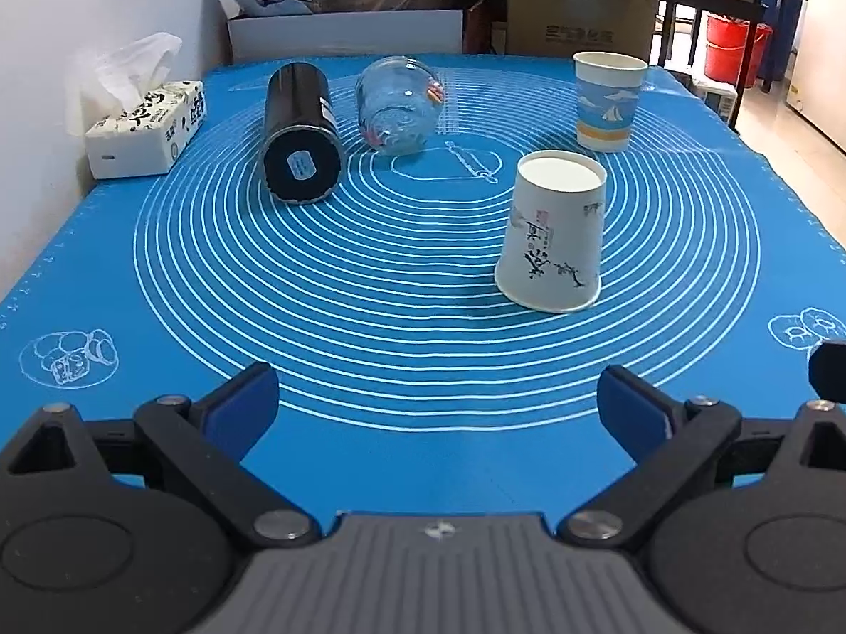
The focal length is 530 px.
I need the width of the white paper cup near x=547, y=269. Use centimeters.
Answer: 5.5 cm.
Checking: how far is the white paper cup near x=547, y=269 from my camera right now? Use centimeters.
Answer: 29.9 cm.
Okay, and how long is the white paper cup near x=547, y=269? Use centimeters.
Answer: 9.5 cm.
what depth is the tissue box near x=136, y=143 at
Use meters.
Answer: 0.431 m.
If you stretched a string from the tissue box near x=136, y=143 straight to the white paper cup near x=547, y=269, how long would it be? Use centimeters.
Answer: 38.5 cm.
